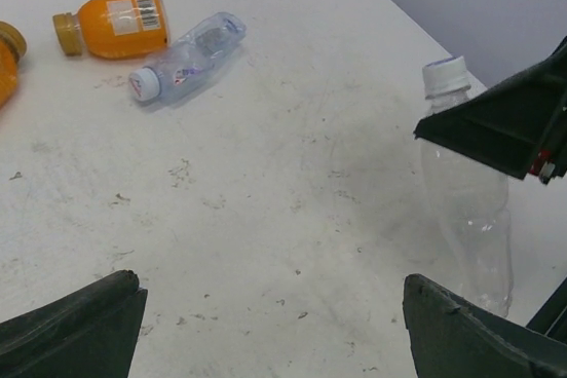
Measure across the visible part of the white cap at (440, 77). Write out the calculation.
Physical span ≈ 2.8 cm
Edges: (424, 81), (466, 71)
Apparent span = √((466 - 424)² + (81 - 71)²) = 43 px
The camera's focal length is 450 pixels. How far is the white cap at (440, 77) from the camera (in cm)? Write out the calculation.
Distance from the camera = focal length × physical span / apparent span = 450 × 2.8 / 43 = 29.3 cm
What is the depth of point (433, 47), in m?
0.718
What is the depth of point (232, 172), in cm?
48.3
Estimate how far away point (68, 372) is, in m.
0.099
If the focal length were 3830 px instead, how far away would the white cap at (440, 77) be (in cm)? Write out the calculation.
Distance from the camera = focal length × physical span / apparent span = 3830 × 2.8 / 43 = 249.4 cm
